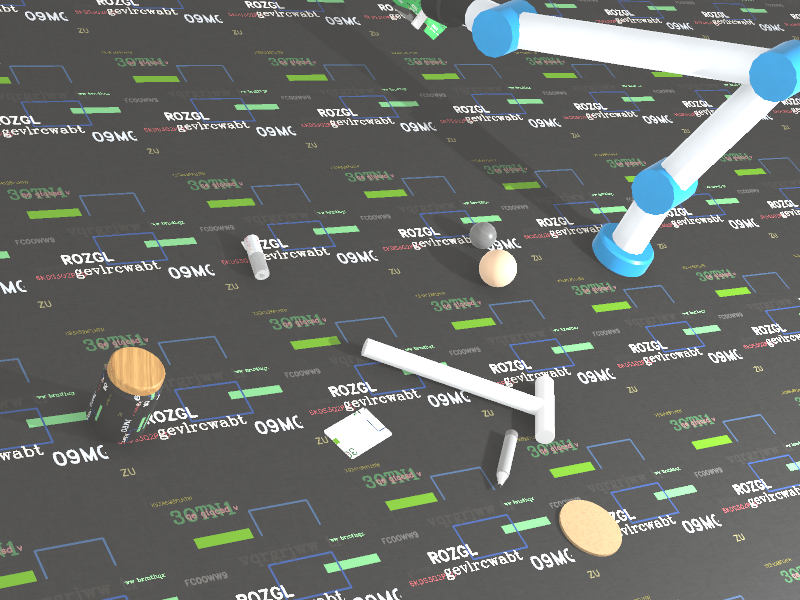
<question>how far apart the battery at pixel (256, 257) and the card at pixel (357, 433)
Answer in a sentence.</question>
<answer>Going straight from the battery at pixel (256, 257) to the card at pixel (357, 433) covers 1 ft.</answer>
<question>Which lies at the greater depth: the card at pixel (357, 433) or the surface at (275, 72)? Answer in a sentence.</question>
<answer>From the camera's viewpoint, the farther of the card at pixel (357, 433) and the surface at (275, 72) is the surface at (275, 72).</answer>
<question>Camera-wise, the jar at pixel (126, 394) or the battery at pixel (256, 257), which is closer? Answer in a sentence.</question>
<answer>Measured from the camera, the closer of the jar at pixel (126, 394) and the battery at pixel (256, 257) is the jar.</answer>
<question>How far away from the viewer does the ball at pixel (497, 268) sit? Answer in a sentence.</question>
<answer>The distance from the camera to the ball at pixel (497, 268) is 8 ft.</answer>
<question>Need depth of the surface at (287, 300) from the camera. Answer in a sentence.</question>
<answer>The camera sees the surface at (287, 300) at a depth of 8 ft.</answer>
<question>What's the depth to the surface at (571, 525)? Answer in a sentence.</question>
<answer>The surface at (571, 525) lies at roughly 7 ft from the camera.</answer>
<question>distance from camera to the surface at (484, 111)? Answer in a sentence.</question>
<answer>The estimated depth of the surface at (484, 111) from the camera is 9 ft.</answer>
